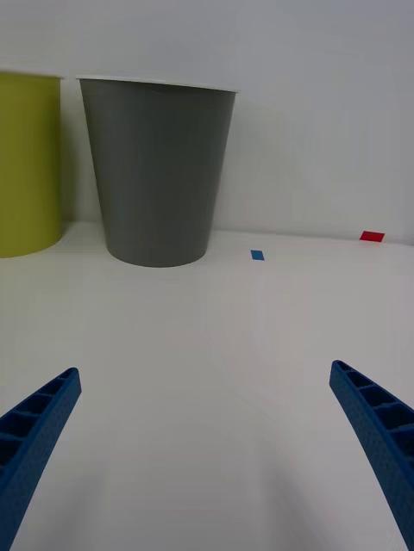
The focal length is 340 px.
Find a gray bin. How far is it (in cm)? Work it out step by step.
Position in the image: (159, 173)
Endpoints: (139, 265), (157, 83)
Apparent size = sqrt((157 - 139)^2 + (265 - 83)^2) = 183 px
Actual size ≈ 22.6 cm
Distance = focal length * actual size / apparent size = 340 * 22.6 / 183 = 42.0 cm
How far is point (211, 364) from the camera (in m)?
0.31
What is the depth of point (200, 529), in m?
0.19
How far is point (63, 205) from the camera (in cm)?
60.7
